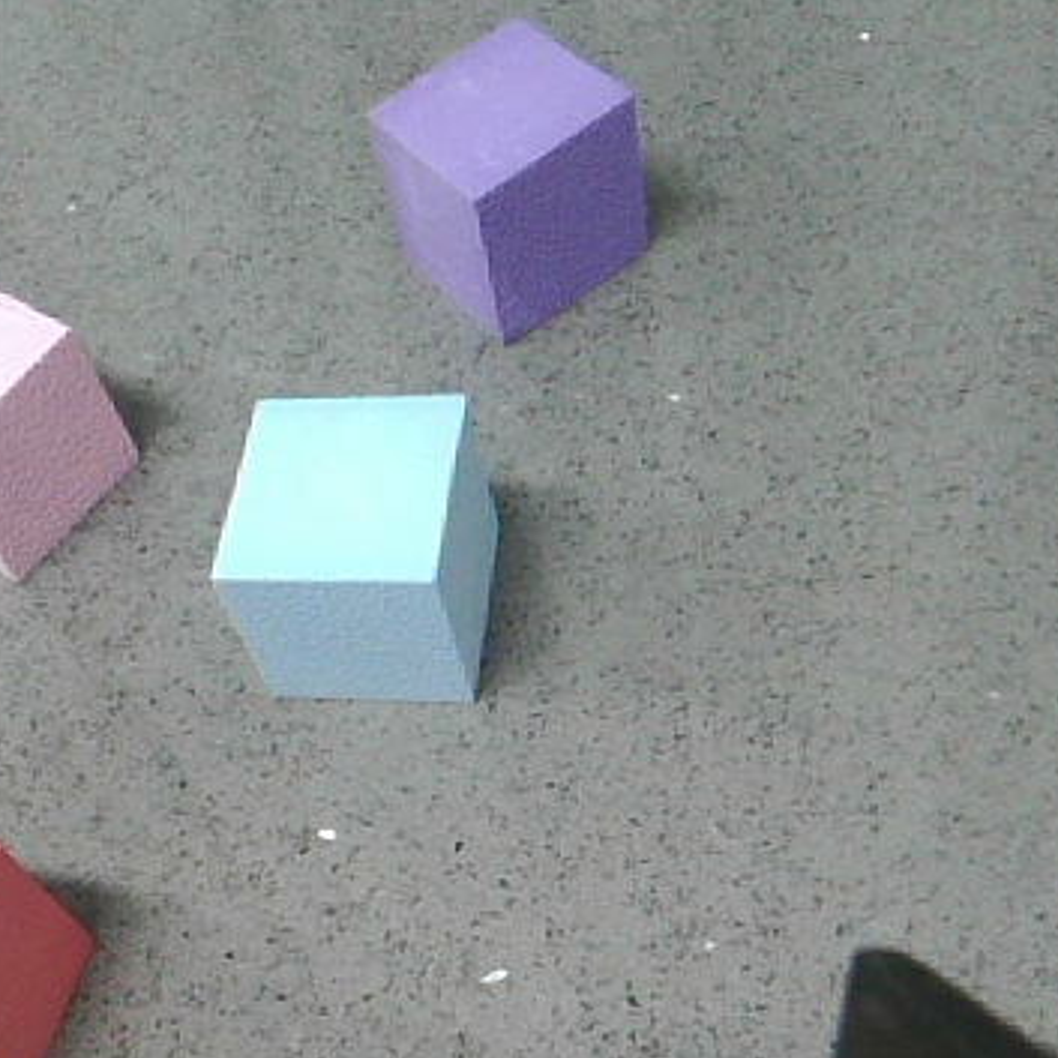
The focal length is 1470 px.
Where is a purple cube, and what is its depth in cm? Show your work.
Pixel: (508, 151)
Edges: (406, 246), (633, 105)
Span in pixels = √((633 − 406)² + (246 − 105)²) = 267 px
Real span ≈ 8.6 cm
Distance from the camera = focal length × real span / span in pixels = 1470 × 8.6 / 267 = 47.3 cm
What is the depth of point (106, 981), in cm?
38.9
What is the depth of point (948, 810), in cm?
36.4
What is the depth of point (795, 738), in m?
0.383
